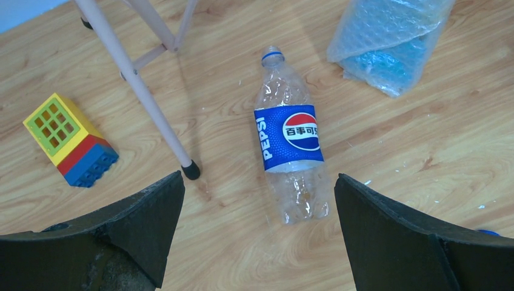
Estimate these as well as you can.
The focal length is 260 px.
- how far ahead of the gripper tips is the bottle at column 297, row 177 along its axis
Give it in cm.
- 7.8 cm forward.
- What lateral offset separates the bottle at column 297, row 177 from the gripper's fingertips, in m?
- Looks like 0.041 m right.
